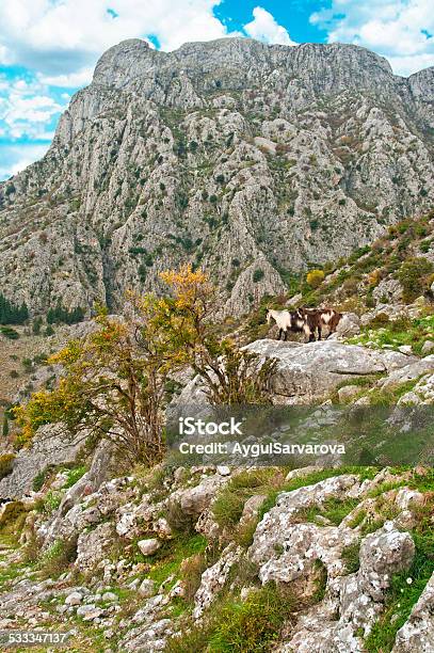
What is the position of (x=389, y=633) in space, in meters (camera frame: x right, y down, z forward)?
(1.61, 2.85, 4.37)

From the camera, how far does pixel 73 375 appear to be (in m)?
15.7

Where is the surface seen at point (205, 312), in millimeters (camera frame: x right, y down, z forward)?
(-392, -481, 15688)

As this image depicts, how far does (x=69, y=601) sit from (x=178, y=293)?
9047mm

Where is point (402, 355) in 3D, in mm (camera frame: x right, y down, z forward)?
(5818, 919, 14711)

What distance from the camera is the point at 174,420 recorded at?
1444cm

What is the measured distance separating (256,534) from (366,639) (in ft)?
9.55

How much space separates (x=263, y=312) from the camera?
4581 centimetres

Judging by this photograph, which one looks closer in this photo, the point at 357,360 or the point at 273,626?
the point at 273,626

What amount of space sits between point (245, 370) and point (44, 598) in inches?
320

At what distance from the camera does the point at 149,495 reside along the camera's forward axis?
11828 mm

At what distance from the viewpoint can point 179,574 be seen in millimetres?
8789

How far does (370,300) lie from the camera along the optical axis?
2962 cm

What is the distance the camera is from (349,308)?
29078mm

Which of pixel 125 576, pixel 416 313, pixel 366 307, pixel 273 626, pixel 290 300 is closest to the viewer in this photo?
pixel 273 626

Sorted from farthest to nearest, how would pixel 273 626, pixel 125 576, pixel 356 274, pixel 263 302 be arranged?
pixel 263 302 > pixel 356 274 > pixel 125 576 > pixel 273 626

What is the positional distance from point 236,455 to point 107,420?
23.4ft

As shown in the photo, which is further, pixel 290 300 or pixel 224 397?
pixel 290 300

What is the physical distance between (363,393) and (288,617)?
7311mm

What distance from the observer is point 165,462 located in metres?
12.7

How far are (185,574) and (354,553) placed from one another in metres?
3.97

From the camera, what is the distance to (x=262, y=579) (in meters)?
6.19

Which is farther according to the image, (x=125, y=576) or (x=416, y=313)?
(x=416, y=313)
